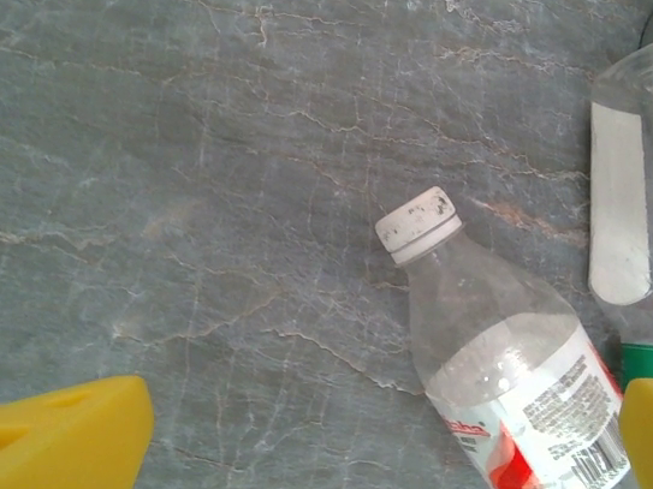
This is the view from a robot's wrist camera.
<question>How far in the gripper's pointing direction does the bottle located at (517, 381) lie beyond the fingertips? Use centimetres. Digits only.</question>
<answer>5.4</answer>
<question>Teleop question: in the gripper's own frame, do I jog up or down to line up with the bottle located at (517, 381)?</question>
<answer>down</answer>
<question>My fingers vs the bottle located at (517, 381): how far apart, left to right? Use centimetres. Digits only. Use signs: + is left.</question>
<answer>-4.6</answer>
